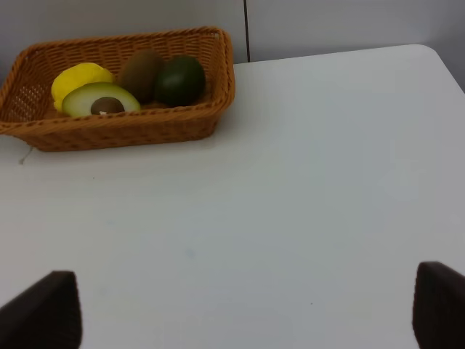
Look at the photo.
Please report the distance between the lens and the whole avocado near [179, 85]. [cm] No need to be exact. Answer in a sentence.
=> The distance between the lens and the whole avocado near [179, 85] is 56 cm.
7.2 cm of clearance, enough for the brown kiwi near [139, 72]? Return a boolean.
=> True
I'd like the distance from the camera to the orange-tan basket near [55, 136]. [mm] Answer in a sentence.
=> From the viewpoint of this photo, the orange-tan basket near [55, 136] is 520 mm away.
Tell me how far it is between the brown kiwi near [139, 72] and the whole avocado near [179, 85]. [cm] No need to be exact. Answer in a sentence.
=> The straight-line distance between the brown kiwi near [139, 72] and the whole avocado near [179, 85] is 6 cm.
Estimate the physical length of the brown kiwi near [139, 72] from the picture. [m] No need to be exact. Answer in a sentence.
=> End to end, the brown kiwi near [139, 72] spans about 0.07 m.
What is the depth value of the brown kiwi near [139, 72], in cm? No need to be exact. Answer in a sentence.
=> The camera is separated from the brown kiwi near [139, 72] by 57 cm.
